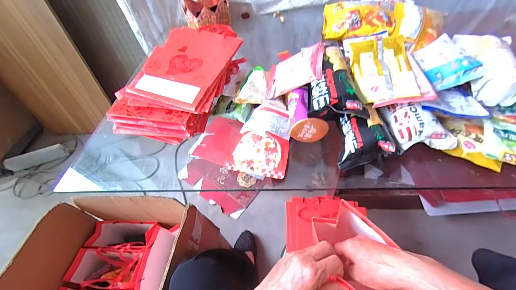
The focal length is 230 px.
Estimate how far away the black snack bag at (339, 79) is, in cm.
46.1
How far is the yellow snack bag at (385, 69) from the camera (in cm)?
45.0
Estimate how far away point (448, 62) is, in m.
0.433
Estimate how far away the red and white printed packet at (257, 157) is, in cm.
46.0
